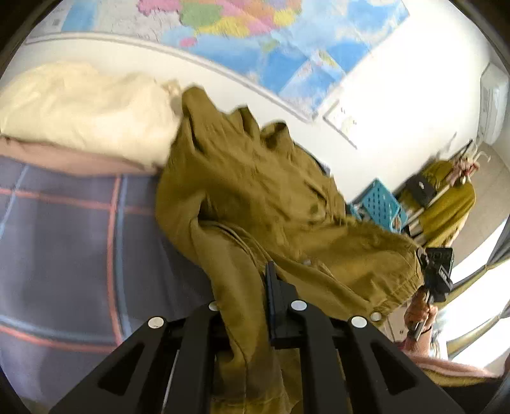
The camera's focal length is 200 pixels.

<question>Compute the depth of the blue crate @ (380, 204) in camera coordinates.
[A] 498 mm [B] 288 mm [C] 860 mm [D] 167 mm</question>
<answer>[C] 860 mm</answer>
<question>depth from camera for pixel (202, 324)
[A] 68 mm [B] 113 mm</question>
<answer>[A] 68 mm</answer>
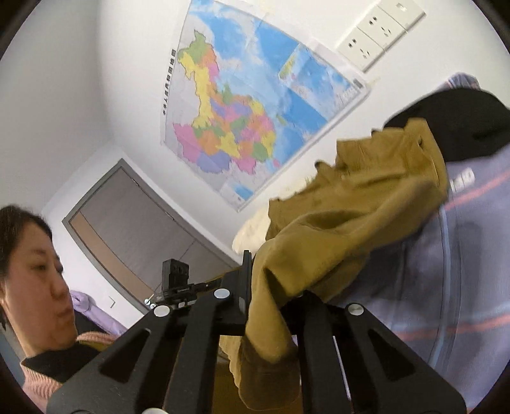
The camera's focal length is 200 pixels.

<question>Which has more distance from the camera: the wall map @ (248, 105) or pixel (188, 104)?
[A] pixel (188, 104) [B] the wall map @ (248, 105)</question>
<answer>[A] pixel (188, 104)</answer>
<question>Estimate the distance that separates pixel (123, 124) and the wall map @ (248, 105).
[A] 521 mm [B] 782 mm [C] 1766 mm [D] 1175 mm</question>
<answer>[D] 1175 mm</answer>
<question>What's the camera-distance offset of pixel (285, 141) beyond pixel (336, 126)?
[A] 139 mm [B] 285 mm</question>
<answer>[A] 139 mm</answer>
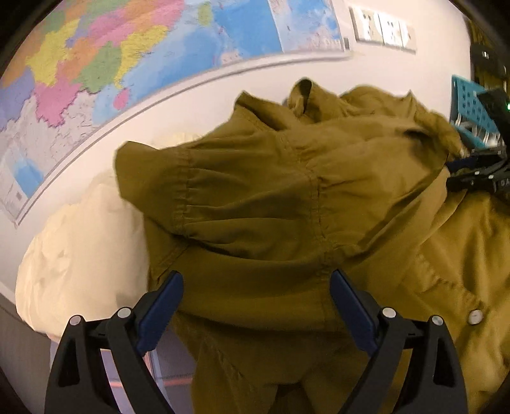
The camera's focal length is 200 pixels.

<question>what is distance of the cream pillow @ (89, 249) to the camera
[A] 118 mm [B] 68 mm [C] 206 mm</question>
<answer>[A] 118 mm</answer>
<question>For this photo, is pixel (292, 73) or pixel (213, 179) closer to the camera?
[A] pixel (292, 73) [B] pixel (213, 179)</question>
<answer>[B] pixel (213, 179)</answer>
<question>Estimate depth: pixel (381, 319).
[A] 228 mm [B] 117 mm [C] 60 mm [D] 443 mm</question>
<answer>[C] 60 mm</answer>
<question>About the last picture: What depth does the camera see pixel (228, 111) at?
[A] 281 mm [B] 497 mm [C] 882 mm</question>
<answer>[A] 281 mm</answer>
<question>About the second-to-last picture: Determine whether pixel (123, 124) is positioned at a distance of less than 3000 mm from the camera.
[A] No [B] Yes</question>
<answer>[B] Yes</answer>
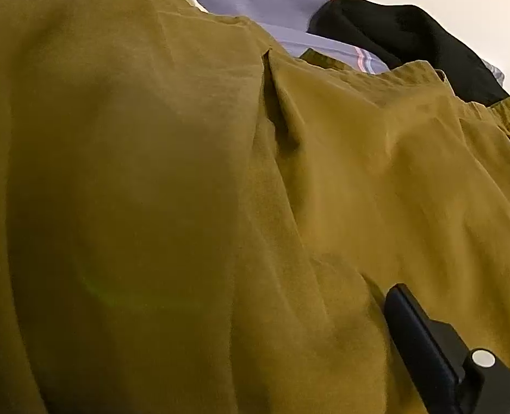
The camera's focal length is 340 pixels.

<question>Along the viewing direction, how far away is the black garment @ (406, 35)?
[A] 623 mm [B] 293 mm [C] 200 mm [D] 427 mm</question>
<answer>[B] 293 mm</answer>
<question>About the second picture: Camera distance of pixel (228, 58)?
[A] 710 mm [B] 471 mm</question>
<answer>[B] 471 mm</answer>
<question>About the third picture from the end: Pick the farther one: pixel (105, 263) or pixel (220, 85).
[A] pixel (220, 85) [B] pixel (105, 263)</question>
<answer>[B] pixel (105, 263)</answer>
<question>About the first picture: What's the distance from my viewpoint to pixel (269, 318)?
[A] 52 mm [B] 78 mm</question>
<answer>[B] 78 mm</answer>
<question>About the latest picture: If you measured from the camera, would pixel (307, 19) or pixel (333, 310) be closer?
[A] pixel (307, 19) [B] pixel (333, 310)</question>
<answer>[B] pixel (333, 310)</answer>
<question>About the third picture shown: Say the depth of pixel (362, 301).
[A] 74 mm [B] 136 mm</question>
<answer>[A] 74 mm</answer>
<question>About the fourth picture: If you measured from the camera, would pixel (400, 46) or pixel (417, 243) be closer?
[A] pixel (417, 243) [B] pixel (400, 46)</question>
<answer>[A] pixel (417, 243)</answer>
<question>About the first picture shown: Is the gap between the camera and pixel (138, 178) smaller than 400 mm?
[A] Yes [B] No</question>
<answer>[A] Yes</answer>
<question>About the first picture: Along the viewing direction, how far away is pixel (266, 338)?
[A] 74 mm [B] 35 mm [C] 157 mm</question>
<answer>[A] 74 mm</answer>
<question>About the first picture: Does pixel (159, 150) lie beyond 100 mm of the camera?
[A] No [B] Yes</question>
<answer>[B] Yes</answer>
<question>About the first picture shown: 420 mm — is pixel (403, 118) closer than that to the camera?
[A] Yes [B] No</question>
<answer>[B] No</answer>
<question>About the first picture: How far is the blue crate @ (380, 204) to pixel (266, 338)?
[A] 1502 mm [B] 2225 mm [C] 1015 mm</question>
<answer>[C] 1015 mm</answer>
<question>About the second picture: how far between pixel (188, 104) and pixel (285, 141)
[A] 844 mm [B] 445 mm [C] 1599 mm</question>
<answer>[B] 445 mm</answer>
